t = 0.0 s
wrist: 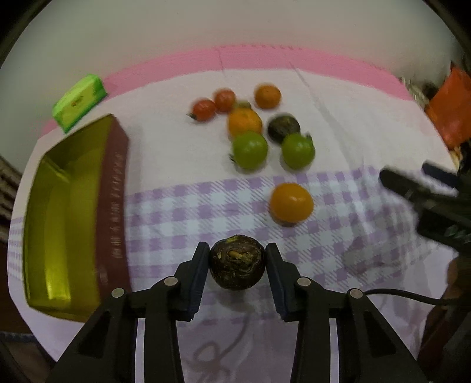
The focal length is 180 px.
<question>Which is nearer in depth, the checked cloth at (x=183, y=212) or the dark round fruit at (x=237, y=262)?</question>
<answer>The dark round fruit</answer>
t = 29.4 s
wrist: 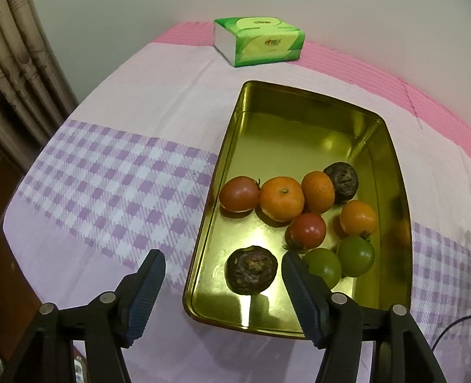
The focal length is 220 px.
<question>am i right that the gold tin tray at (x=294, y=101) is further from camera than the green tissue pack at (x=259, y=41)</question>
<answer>No</answer>
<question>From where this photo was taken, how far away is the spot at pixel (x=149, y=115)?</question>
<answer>0.256 m</answer>
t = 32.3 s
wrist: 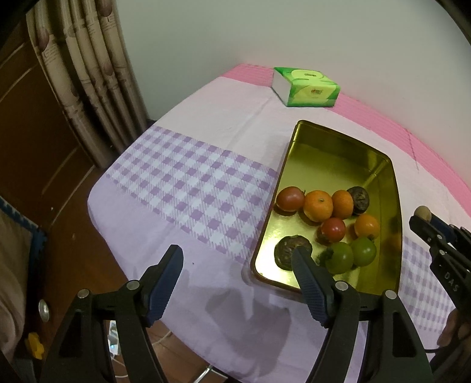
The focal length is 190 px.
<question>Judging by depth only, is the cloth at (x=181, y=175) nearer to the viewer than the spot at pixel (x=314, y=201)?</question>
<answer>No</answer>
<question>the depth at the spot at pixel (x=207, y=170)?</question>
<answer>0.262 m</answer>
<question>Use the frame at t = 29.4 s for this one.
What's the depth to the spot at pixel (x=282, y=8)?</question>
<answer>0.357 m</answer>
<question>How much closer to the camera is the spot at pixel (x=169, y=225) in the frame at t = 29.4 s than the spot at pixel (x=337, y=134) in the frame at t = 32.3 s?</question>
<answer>0.057 m</answer>
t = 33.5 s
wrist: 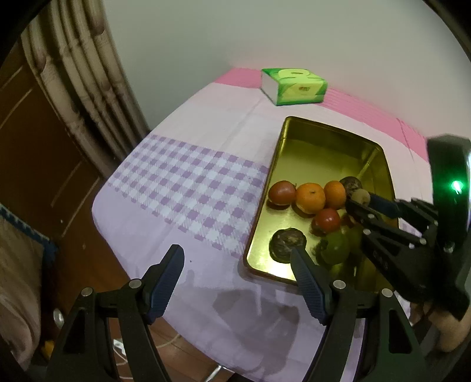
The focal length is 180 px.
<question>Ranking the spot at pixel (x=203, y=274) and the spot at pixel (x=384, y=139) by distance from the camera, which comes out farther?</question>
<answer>The spot at pixel (x=384, y=139)</answer>
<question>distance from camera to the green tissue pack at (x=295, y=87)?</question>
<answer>0.313 m</answer>
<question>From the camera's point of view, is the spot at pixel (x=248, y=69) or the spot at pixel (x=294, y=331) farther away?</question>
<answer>The spot at pixel (x=248, y=69)</answer>
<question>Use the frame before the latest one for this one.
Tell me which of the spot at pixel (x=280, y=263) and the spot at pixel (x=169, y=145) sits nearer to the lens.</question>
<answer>The spot at pixel (x=280, y=263)</answer>
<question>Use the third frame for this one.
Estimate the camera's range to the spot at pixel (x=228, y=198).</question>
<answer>0.237 m</answer>
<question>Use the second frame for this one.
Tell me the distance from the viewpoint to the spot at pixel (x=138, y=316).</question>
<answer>0.071 m</answer>
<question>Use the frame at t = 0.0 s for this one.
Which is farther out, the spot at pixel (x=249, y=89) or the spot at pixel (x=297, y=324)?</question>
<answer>The spot at pixel (x=249, y=89)</answer>
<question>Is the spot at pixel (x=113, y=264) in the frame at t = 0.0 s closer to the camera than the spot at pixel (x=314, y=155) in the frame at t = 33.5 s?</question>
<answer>Yes</answer>
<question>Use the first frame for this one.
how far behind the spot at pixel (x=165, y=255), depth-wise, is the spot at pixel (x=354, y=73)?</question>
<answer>0.159 m</answer>
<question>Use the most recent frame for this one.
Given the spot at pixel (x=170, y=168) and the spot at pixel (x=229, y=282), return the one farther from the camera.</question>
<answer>The spot at pixel (x=170, y=168)</answer>
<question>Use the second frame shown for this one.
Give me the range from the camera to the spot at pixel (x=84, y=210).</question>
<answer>0.191 m</answer>
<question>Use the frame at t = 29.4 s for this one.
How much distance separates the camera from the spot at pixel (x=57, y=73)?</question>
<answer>0.636 m</answer>
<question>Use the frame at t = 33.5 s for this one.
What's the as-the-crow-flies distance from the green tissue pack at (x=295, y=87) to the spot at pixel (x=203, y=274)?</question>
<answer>0.378 m</answer>
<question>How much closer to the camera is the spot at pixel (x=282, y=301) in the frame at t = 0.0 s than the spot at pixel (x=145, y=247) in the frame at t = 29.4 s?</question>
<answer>0.112 m</answer>
